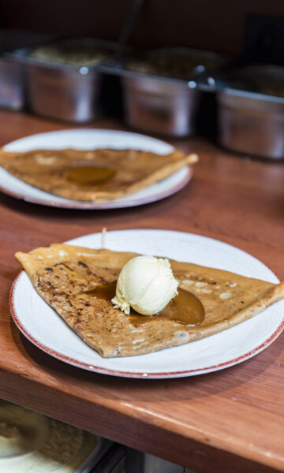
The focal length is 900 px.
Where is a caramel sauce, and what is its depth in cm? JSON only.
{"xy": [171, 311], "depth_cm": 86.4}
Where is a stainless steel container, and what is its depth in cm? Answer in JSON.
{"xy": [166, 89], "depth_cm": 132.3}
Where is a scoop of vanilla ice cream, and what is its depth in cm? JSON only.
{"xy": [145, 285], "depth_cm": 85.4}
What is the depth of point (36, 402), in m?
0.834
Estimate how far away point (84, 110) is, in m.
1.443
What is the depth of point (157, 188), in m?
1.152
